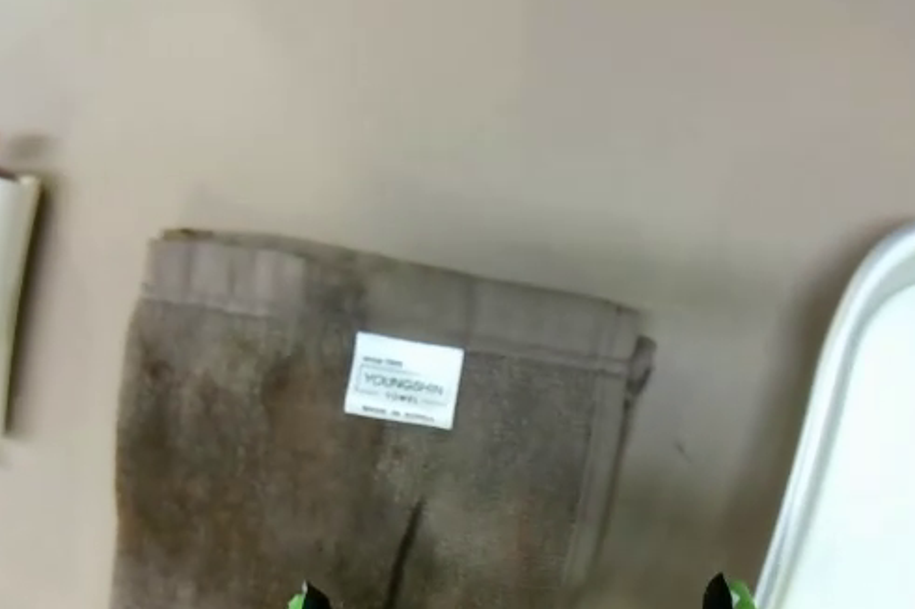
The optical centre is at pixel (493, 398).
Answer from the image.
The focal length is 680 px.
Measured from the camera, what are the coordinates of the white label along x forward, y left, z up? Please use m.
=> [0.188, 0.025, 0.005]
